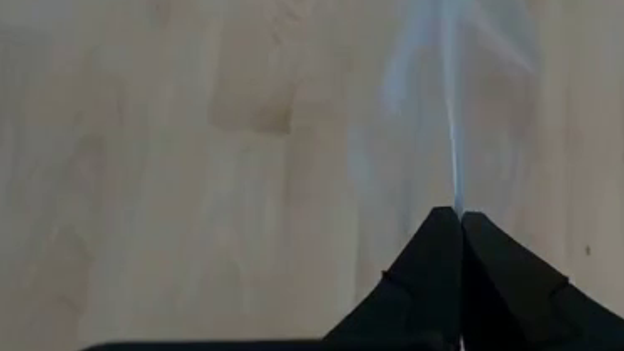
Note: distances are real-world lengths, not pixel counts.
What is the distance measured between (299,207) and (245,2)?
0.407ft

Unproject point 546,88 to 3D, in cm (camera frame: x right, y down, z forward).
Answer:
(15.3, -5.7, 33.3)

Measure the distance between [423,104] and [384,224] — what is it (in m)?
0.076

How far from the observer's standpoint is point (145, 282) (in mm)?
288

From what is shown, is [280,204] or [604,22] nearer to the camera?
[280,204]

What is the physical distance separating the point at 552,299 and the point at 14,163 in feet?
0.943

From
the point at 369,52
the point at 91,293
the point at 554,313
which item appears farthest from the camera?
the point at 369,52

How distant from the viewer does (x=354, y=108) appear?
0.317 metres

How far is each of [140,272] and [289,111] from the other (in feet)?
0.367

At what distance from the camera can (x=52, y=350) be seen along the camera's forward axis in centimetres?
27.9

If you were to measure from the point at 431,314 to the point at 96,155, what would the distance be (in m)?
0.265

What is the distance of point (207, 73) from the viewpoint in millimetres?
312

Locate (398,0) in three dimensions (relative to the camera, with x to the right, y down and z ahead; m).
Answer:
(0.055, -0.110, 0.333)

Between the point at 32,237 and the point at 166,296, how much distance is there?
6.9 cm

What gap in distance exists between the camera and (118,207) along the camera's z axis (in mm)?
294

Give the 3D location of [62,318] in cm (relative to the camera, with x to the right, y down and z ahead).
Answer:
(-11.4, 6.6, 28.2)

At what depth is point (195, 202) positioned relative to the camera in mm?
298

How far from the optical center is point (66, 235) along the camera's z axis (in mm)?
289

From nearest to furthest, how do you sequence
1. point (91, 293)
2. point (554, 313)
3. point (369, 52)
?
point (554, 313)
point (91, 293)
point (369, 52)

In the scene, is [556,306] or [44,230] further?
[44,230]

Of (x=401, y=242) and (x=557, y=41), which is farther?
(x=557, y=41)

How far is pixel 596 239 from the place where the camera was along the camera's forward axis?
0.317m

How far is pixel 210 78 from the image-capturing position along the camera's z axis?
31.1 centimetres
